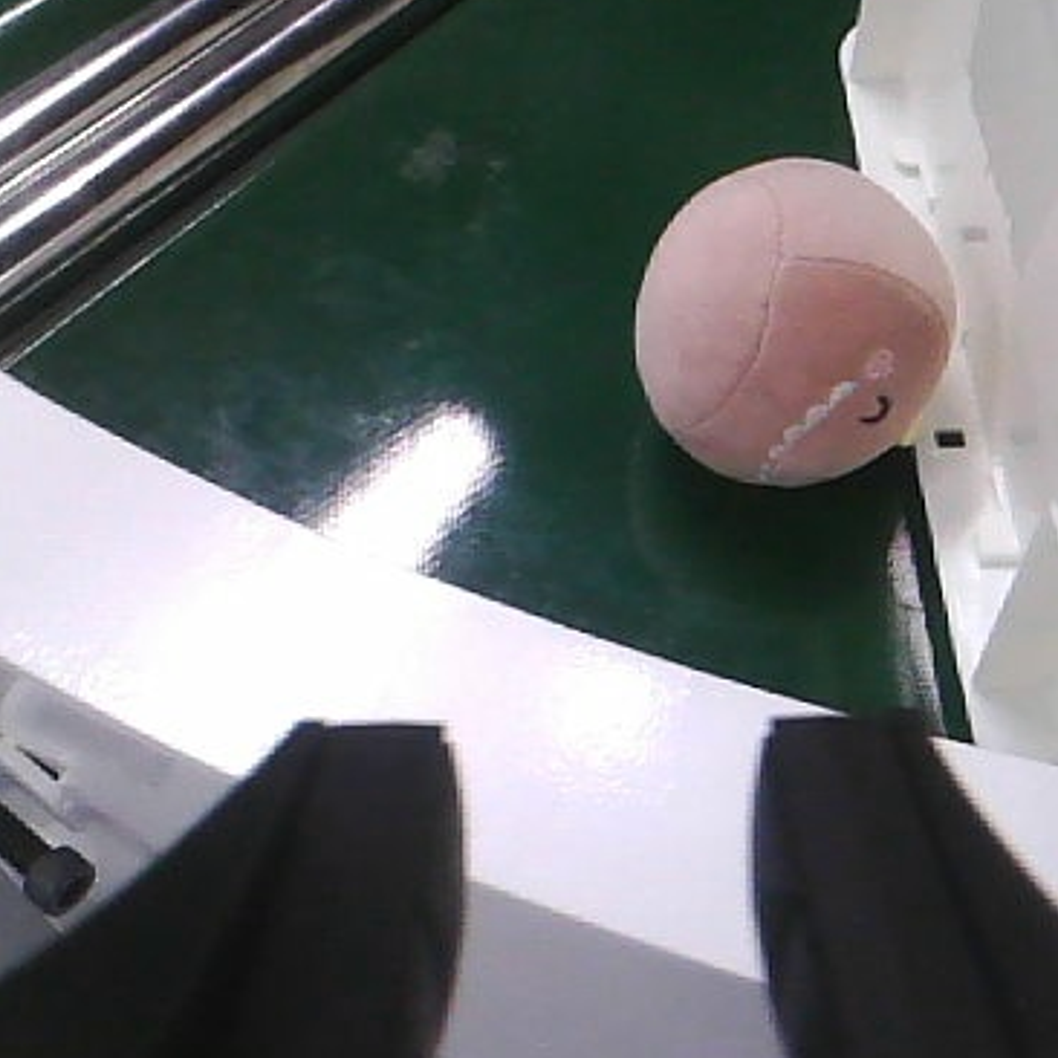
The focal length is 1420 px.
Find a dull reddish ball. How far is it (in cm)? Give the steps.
Position in the image: (796, 325)
Endpoints: (741, 482), (845, 169)
Span in the image = sqrt((845 - 741)^2 + (482 - 169)^2) = 330 px
True span: about 8.1 cm
Depth = focal length * true span / span in the image = 1420 * 8.1 / 330 = 34.9 cm
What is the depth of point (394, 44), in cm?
52.2
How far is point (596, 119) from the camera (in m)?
0.474
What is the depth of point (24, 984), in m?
0.074
